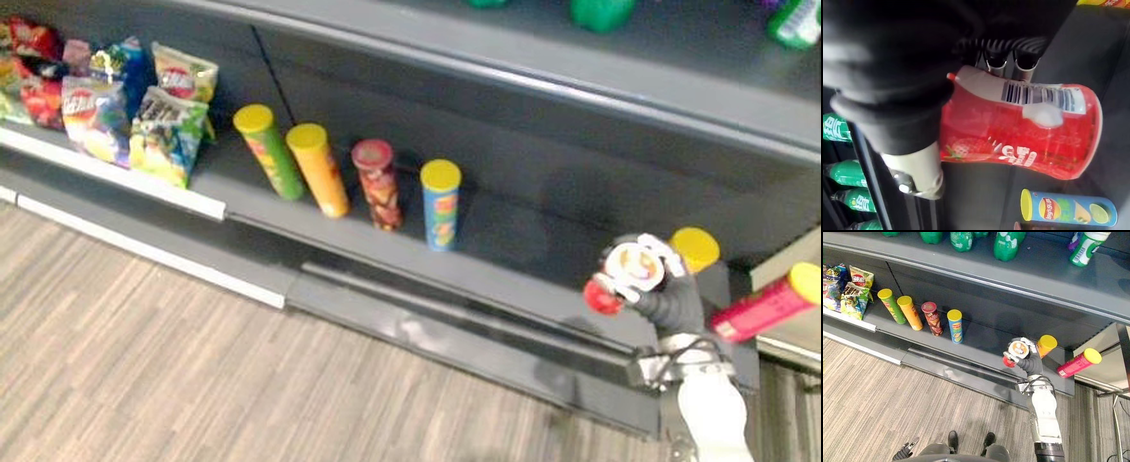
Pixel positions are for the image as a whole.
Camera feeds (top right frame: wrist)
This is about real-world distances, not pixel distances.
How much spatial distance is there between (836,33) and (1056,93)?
0.102 metres

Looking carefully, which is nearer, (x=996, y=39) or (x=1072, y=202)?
(x=996, y=39)

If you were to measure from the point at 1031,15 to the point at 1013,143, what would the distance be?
0.214ft

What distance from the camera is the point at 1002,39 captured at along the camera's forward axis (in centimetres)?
7.5

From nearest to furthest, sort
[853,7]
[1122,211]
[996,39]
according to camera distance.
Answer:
[853,7] → [996,39] → [1122,211]

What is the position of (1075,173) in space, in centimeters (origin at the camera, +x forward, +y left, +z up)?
(9.0, -6.5, -3.3)

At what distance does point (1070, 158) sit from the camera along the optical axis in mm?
87

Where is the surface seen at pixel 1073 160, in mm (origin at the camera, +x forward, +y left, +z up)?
(87, -61, -24)

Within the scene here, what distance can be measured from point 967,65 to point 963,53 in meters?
0.018

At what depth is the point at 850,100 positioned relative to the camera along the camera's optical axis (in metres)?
0.050

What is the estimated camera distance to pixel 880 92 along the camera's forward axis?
0.047 meters

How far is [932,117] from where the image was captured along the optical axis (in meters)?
0.062

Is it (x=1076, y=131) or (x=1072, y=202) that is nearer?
(x=1076, y=131)

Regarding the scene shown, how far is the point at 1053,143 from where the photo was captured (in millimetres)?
86

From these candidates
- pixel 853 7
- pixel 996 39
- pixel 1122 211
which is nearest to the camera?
pixel 853 7

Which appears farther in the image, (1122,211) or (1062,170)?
(1122,211)

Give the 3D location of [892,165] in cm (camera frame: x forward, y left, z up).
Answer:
(7.0, 3.8, -2.2)

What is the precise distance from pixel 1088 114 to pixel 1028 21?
0.205ft

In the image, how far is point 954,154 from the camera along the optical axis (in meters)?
0.091

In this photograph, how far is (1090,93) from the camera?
87 mm

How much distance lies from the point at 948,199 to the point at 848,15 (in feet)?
2.189

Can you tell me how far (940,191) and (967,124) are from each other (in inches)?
1.77

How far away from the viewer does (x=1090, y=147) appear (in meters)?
0.085
